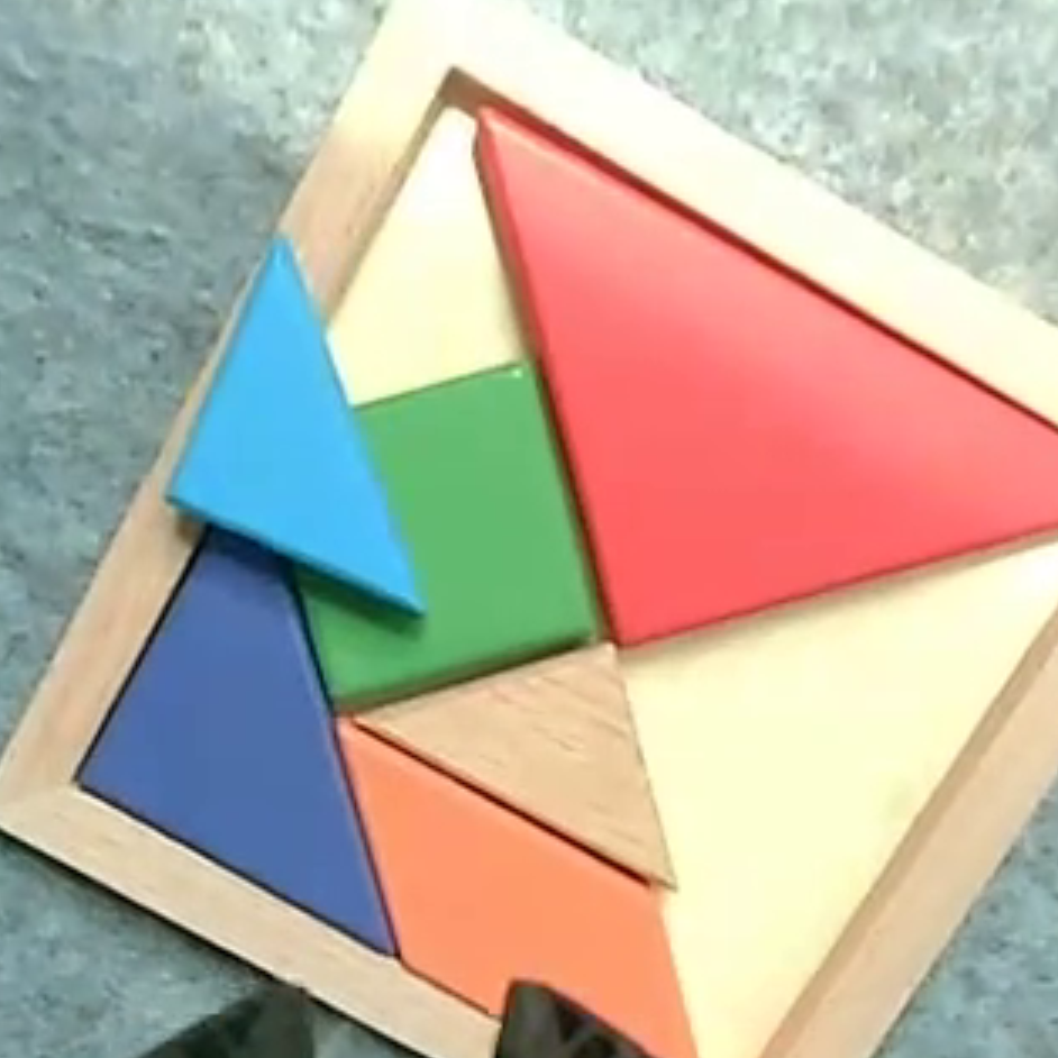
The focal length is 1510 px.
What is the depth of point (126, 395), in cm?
19.9
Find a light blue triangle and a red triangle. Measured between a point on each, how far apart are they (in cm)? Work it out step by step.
Light blue triangle: at (294, 446), depth ≈ 18.1 cm
Red triangle: at (756, 375), depth ≈ 18.7 cm
Offset in the image plane ≈ 5.7 cm
Depth offset = 18.7 - 18.1 = 0.6 cm
Total distance = √(offset in the image plane² + depth offset²) = √(5.7² + 0.6²) = 5.7 cm
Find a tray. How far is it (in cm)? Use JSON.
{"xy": [382, 143], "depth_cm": 18.4}
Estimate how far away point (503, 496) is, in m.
0.190
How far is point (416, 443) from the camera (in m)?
0.189
